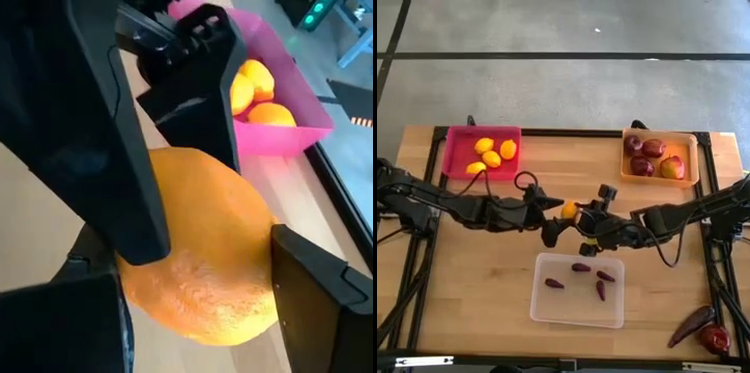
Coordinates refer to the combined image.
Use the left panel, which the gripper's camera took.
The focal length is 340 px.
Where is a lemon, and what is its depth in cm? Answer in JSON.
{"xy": [199, 275], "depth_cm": 9.2}
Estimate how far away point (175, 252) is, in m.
0.092
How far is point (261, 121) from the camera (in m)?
0.454
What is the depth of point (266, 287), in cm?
9.7
